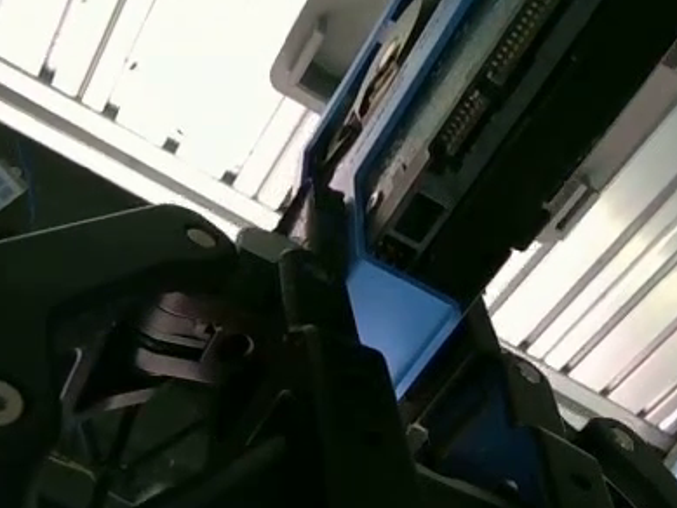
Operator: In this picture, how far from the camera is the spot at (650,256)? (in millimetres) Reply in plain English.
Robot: The spot at (650,256) has a depth from the camera of 455 millimetres.
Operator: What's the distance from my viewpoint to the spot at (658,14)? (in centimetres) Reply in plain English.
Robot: In this image, the depth of the spot at (658,14) is roughly 9.8 centimetres.
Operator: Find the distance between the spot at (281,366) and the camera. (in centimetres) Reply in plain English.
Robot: From the viewpoint of this photo, the spot at (281,366) is 9.2 centimetres away.
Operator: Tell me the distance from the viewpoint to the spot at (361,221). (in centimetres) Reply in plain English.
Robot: From the viewpoint of this photo, the spot at (361,221) is 12.7 centimetres away.
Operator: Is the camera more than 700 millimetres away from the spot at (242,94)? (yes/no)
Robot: No
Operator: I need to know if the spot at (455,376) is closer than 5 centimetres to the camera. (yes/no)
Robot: No
